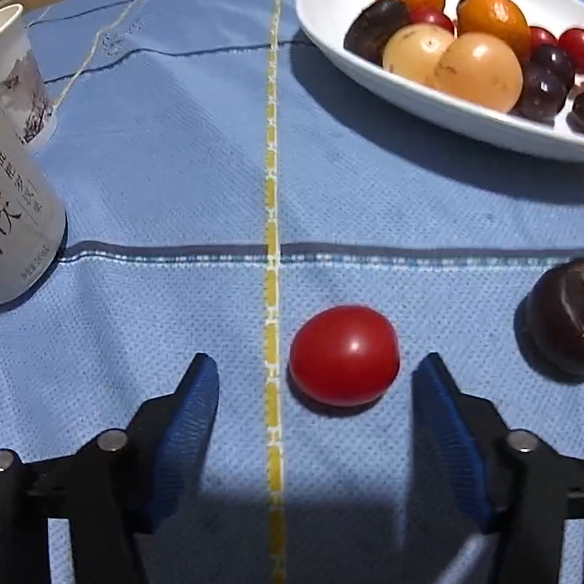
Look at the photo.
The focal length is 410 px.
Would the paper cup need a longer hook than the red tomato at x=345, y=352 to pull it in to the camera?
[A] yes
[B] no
[A] yes
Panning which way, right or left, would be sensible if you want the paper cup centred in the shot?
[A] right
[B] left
[B] left
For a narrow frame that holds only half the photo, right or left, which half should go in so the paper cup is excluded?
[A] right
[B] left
[A] right
